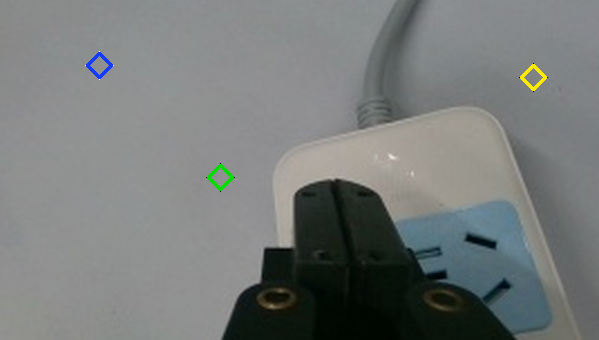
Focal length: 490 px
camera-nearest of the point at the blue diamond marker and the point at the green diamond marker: point at the green diamond marker
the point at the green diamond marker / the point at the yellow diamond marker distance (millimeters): 123
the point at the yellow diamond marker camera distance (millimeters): 178
